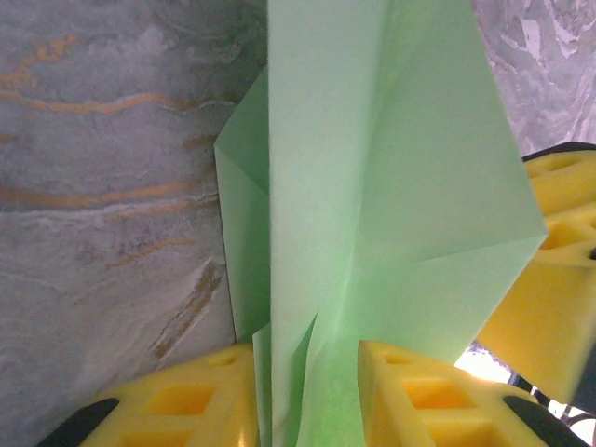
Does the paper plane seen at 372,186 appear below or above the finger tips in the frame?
In the frame, the paper plane seen at 372,186 is above the finger tips.
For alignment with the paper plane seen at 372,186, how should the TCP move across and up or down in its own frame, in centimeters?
In the tool frame, pointing the fingers straight at the paper plane seen at 372,186 calls for a shift of 1.7 cm to the right and 3.9 cm up.
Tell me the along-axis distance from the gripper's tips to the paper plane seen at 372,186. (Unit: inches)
0.9 in forward.
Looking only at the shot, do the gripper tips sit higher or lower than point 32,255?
In the shot, the gripper tips appear lower than point 32,255.
